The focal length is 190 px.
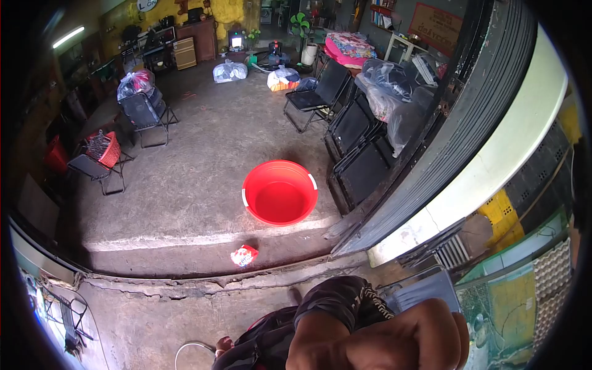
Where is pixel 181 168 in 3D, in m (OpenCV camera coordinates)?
(-1.080, -0.171, 1.520)

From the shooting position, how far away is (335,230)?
1.187 meters

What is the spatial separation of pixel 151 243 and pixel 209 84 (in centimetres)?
235.9

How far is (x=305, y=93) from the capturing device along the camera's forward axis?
1.956 metres

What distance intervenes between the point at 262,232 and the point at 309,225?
35.6 cm

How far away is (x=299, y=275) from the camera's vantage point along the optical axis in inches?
50.75

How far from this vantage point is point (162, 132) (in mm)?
1553

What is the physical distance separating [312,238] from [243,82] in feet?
7.538

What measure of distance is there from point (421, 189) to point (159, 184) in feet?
6.357

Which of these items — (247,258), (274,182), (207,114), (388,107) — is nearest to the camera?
(388,107)

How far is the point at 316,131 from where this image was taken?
190.9 cm

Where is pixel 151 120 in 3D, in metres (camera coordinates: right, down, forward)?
(-1.448, -0.655, 1.377)

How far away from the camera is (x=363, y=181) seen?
50.96 inches

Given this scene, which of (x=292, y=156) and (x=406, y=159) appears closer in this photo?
(x=406, y=159)

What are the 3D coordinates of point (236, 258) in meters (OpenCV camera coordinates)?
(-0.440, 0.513, 1.227)

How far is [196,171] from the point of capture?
151.7 cm

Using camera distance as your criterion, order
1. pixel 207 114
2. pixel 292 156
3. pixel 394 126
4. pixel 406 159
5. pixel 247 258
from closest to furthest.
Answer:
pixel 406 159 → pixel 394 126 → pixel 247 258 → pixel 292 156 → pixel 207 114

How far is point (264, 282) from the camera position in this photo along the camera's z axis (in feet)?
4.089

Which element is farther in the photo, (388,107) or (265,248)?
(265,248)

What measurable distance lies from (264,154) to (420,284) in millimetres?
1601

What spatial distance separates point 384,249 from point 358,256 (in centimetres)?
27.8

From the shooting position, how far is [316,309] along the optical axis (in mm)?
184
